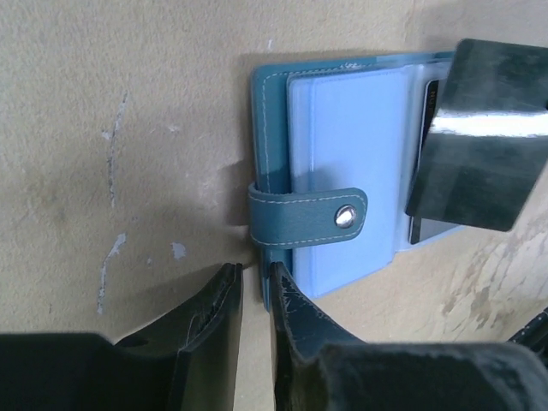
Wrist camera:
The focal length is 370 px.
Can you see whether the point at x=74, y=239 or the point at x=388, y=300 is farther from the camera?
Answer:
point at x=388, y=300
Between the point at x=420, y=136 and the point at x=151, y=244, what's closest to the camera?
Answer:
point at x=151, y=244
camera-to-point at x=455, y=214 minus camera-to-point at x=50, y=273? [cm] Just the number.
Answer:
6.8
At what distance from the camera does the point at x=140, y=360 appear? [cm] Just the number.
Answer:
4.0
The point at x=388, y=300 and the point at x=50, y=273: distance? [cm] Just the number.
Answer:
18.0
I'd like to know the distance between the point at x=140, y=360 and the point at x=74, y=239. [cm] Just the number.
Answer:
8.9
